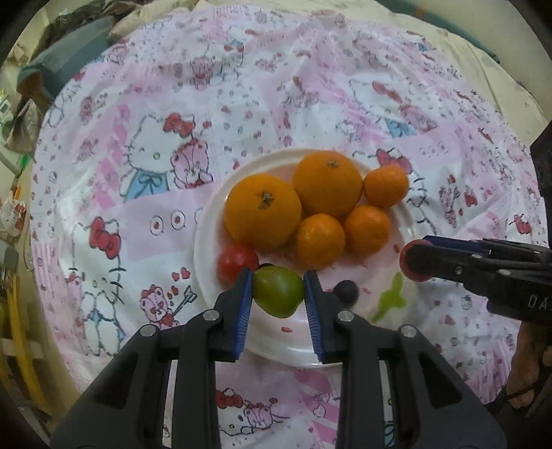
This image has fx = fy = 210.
The extra depth of the spot at pixel (270, 61) over the spot at pixel (235, 274) is 142 mm.
The spot at pixel (150, 239) appears at a camera distance of 167 mm.
In camera coordinates, the spot at pixel (98, 227) has a depth of 156 mm.
The depth of the spot at pixel (311, 258) is 158 mm.
From the viewpoint of this photo, the spot at pixel (178, 340) is 65 mm away.
The z-distance from the camera to the spot at pixel (267, 180) is 158 mm.
